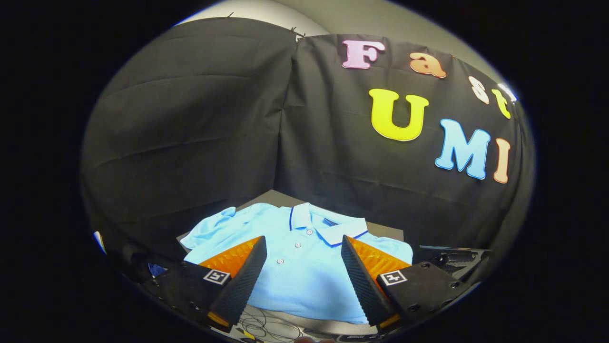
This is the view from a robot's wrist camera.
[request] How far is pixel <326, 250> from where the picture was taken?
[reply] approximately 21.9 cm
[request] How far is the light blue short-sleeved polo shirt seen at <304, 267> from where the picture was taken?
[reply] approximately 18.4 cm
[request] How far is the button placket seen at <297, 245> from where the picture was taken?
[reply] approximately 22.6 cm
[request] How far is pixel <221, 108> from where the picture was taken?
[reply] approximately 57.2 cm
[request] How far is pixel <226, 95> from where the picture was taken?
[reply] approximately 56.1 cm
